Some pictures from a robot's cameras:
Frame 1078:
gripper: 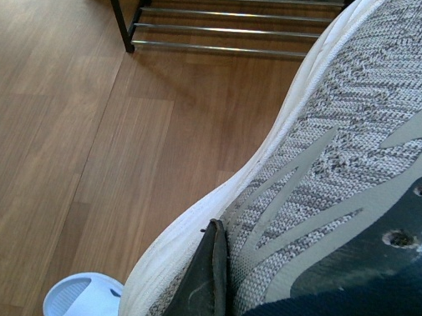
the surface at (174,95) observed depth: 0.716 meters
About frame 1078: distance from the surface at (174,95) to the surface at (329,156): 0.650 meters
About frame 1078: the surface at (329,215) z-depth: 0.074 meters
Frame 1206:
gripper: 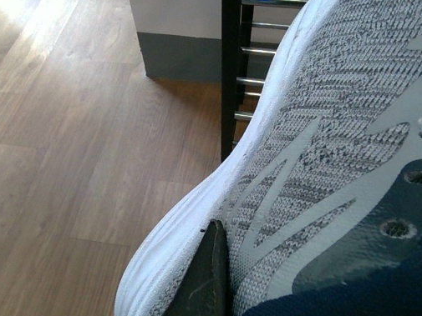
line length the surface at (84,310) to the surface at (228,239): 0.587 meters
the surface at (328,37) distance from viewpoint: 0.121 meters
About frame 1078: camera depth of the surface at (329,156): 0.089 meters
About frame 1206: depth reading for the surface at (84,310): 0.569 meters
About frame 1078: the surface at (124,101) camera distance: 0.713 meters
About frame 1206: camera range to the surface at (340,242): 0.068 meters
